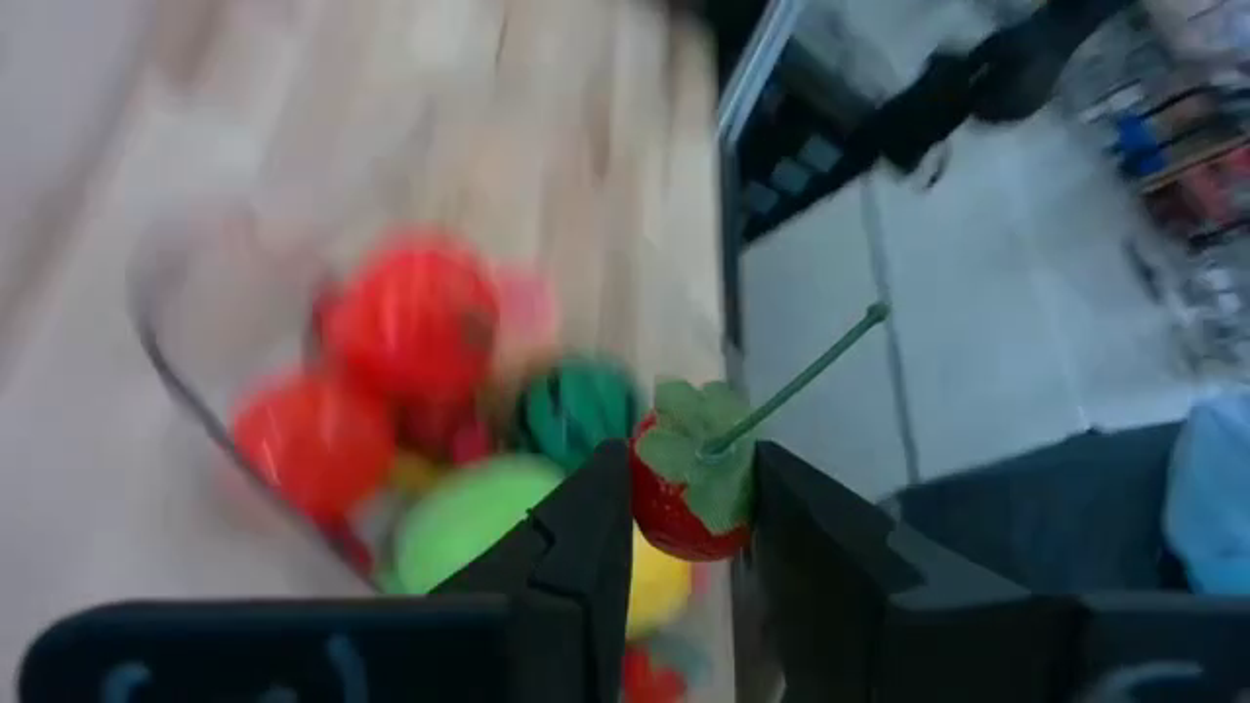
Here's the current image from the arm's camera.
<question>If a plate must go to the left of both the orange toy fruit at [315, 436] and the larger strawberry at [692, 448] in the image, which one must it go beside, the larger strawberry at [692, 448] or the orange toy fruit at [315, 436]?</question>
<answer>the orange toy fruit</answer>
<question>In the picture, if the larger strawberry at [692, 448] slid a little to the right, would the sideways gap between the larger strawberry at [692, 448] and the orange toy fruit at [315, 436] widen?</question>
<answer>yes</answer>
